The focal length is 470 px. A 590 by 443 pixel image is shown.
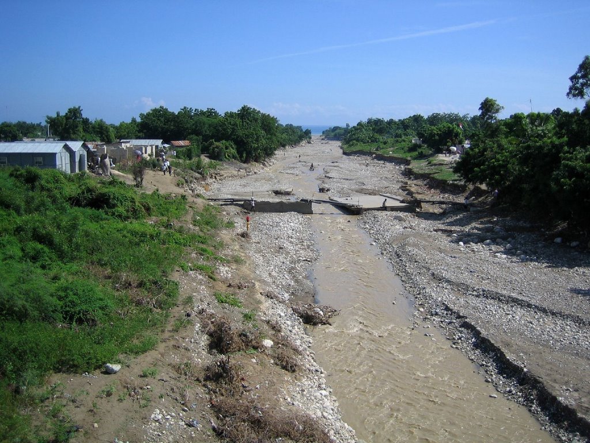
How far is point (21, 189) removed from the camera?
22656 millimetres

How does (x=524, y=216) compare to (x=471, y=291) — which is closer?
(x=471, y=291)

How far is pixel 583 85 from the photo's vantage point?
27828 mm

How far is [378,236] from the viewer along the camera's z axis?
32188 millimetres

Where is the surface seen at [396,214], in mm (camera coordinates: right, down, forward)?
(8206, -535, 38031)

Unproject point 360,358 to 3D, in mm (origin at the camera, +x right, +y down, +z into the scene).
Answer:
(2175, 4550, 15672)

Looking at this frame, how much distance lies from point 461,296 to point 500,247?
27.7 feet

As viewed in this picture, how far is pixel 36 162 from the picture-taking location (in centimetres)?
3325

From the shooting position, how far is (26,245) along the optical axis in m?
15.9

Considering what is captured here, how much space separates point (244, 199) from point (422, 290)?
2308cm

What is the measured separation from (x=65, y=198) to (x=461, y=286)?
1984cm

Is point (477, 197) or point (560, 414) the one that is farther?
point (477, 197)

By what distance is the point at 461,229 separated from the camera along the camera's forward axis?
105ft

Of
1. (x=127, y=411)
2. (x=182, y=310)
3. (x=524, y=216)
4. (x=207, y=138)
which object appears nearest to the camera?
(x=127, y=411)

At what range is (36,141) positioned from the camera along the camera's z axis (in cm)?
4356

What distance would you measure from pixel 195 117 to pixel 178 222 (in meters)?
56.4

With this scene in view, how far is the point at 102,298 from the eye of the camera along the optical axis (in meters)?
13.3

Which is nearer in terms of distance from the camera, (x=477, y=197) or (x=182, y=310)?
(x=182, y=310)

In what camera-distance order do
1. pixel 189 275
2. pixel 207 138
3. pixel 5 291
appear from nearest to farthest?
pixel 5 291
pixel 189 275
pixel 207 138

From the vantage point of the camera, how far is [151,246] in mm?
19812

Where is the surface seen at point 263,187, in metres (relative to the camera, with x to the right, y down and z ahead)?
(-3.58, -3.84, 52.81)

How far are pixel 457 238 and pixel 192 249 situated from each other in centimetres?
1715

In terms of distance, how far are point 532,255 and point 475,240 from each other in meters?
4.36
